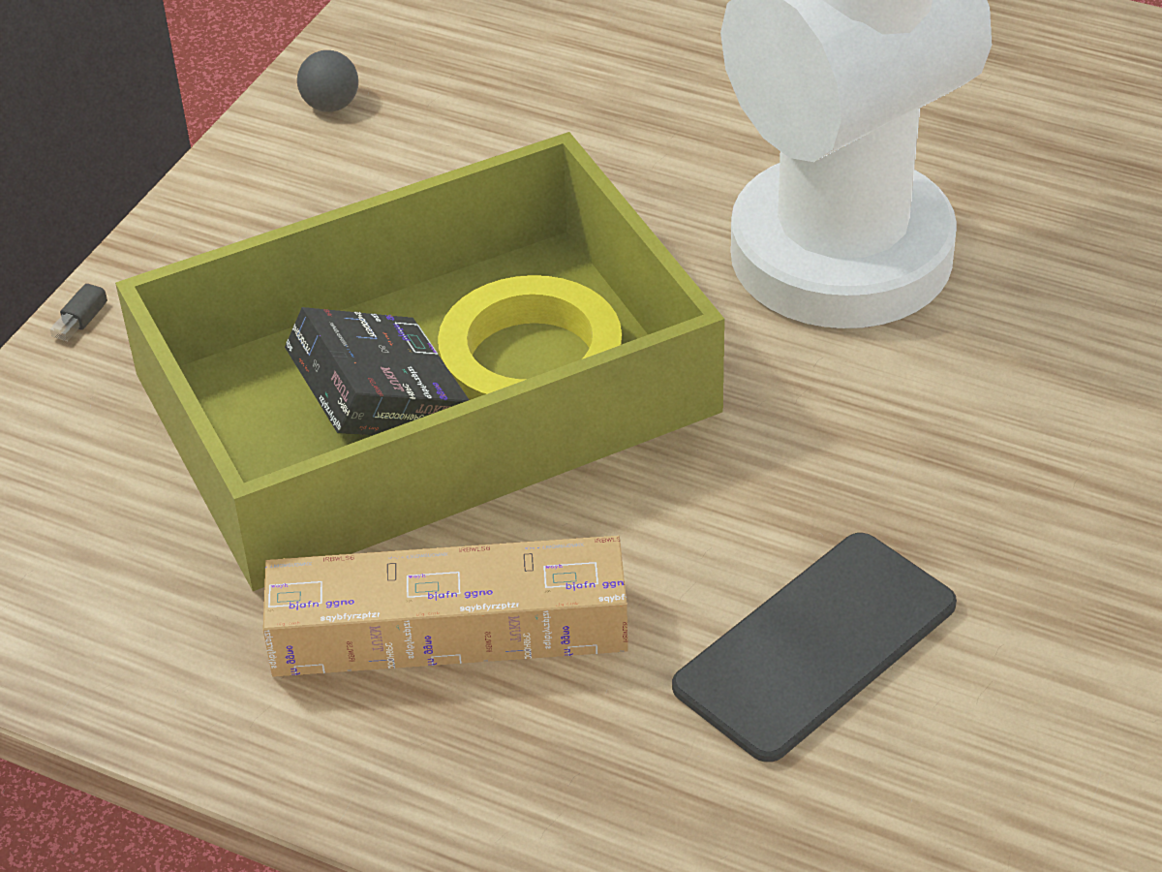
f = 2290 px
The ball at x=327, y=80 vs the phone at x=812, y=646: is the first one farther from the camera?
yes
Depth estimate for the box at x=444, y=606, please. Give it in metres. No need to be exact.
1.2
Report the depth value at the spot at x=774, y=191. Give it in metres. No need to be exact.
1.5
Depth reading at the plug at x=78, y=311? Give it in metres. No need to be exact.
1.4
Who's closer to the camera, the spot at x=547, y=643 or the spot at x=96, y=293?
spot at x=547, y=643
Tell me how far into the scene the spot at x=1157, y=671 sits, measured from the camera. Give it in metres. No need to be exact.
1.2
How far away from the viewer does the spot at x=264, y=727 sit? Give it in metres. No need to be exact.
1.2
